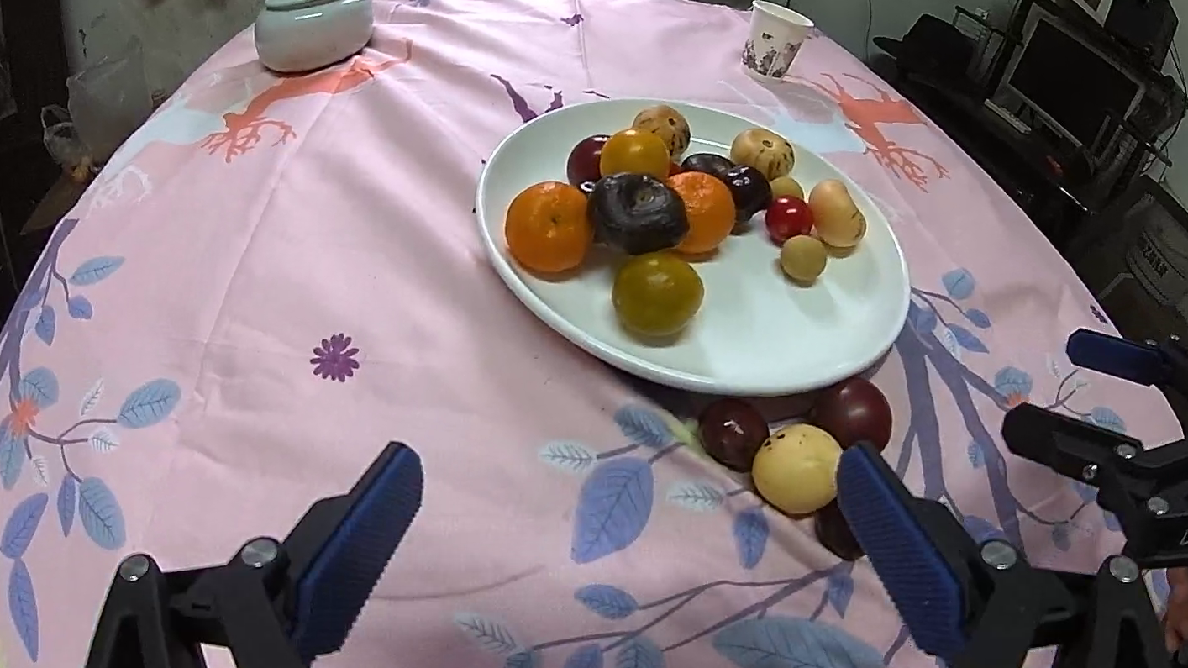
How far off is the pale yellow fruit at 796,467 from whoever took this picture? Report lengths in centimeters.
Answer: 18.1 centimeters.
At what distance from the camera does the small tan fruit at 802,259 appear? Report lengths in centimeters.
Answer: 28.1 centimeters.
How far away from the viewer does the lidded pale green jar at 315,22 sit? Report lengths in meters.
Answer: 0.386 meters.
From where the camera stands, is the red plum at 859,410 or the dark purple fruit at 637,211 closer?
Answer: The red plum.
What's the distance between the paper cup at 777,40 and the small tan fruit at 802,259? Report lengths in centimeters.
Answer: 33.7 centimeters.
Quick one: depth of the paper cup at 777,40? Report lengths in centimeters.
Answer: 49.2 centimeters.
